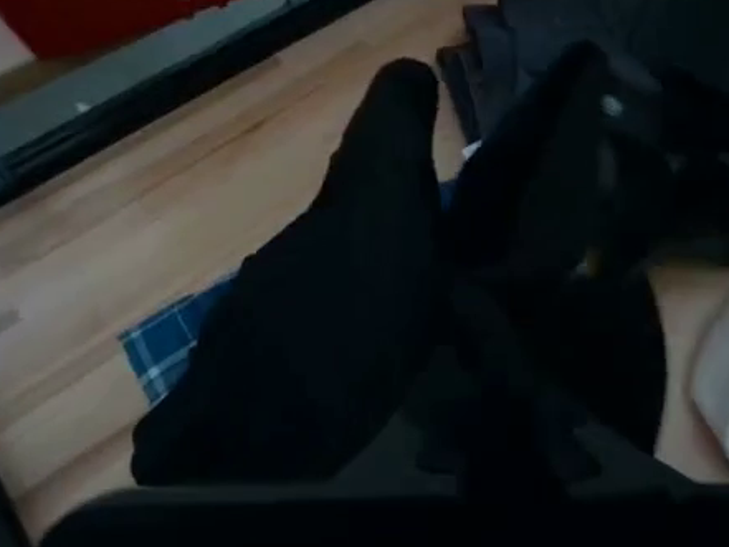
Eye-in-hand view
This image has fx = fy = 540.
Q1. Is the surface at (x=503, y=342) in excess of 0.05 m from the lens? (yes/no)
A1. Yes.

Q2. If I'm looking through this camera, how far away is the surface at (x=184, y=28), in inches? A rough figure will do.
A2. Somewhere near 21 in.

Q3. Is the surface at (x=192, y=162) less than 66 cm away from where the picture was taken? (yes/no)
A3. Yes.

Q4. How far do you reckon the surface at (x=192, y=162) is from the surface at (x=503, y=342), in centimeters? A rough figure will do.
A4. Looks like 43 cm.

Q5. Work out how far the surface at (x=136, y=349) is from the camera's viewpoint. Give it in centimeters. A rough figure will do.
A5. It's 34 cm away.

